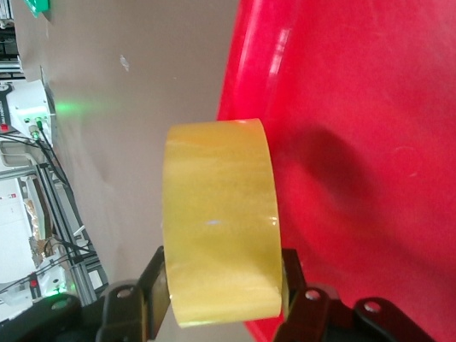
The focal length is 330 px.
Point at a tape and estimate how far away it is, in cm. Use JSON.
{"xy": [220, 221], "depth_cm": 12.9}
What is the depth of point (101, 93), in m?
0.611
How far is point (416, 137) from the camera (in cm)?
17.3
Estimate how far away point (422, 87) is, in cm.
16.6
